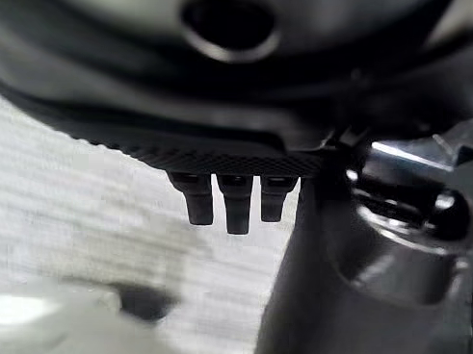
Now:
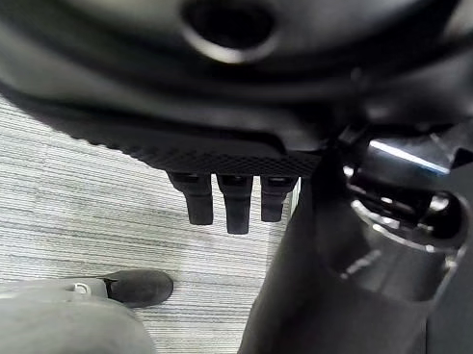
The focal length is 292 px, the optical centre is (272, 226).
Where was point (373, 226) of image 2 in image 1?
moved
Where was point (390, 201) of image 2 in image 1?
on the gripper
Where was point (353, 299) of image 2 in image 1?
on the gripper
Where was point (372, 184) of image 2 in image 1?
on the gripper
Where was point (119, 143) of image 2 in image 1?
on the gripper
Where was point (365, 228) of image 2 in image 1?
moved
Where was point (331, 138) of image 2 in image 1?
on the gripper
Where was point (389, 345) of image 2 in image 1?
on the gripper
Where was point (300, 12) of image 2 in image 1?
on the gripper
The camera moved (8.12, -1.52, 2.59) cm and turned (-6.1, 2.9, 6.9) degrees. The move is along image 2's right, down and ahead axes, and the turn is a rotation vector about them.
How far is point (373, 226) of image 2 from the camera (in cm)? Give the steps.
Match in image 1: it moved, so can't triangulate
Depth by eye ~ 6.9 cm
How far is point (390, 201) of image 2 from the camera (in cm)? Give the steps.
Match in image 1: it moves with the camera, so can't triangulate
Depth by eye ~ 7.2 cm
